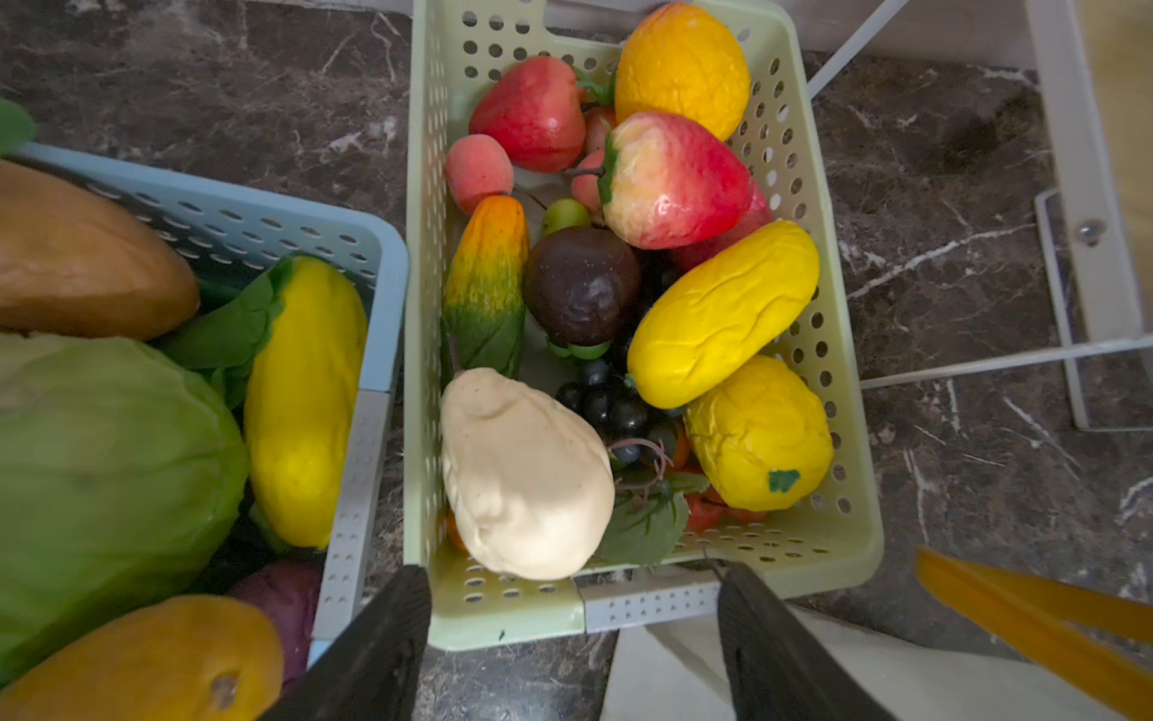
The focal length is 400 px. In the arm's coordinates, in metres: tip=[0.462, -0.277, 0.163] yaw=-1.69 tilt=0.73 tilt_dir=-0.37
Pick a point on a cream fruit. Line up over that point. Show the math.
Cream fruit: pixel (524, 475)
Spot straight below the gripper: (533, 547)
Offset right in the picture ≈ -0.004 m
Offset up in the picture ≈ 0.024 m
Picture right, in the arm's axes = (cos(yaw), sin(yaw)) = (cos(-1.69), sin(-1.69)) = (-0.119, -0.993)
Picture up, in the arm's axes = (-sin(yaw), cos(yaw)) = (0.993, -0.119)
Move = offset right × picture right + offset up × picture up = -0.004 × (-0.119, -0.993) + 0.024 × (0.993, -0.119) = (0.024, 0.001) m
Target = tip + move = (0.462, -0.277) + (0.024, 0.001) = (0.486, -0.276) m
Distance to move = √(0.024² + 0.001²) = 0.024 m
Already lined up (within 0.02 m)? 0.024 ≥ 0.02, so no
